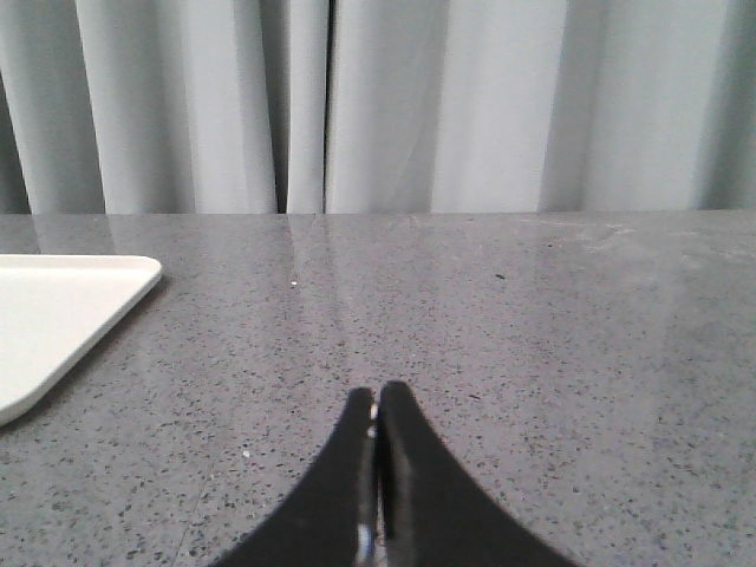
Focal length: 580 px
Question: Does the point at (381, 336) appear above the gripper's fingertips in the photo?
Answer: Yes.

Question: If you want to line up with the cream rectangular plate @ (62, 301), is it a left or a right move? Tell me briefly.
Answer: Going by the photo, left.

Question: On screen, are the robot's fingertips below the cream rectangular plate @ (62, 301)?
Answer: Yes.

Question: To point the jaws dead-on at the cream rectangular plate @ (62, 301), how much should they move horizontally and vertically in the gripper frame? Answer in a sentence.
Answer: The gripper should go 226 millimetres to the left and 96 millimetres down.

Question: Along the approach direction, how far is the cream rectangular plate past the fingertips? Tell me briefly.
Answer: I'd say 281 millimetres.

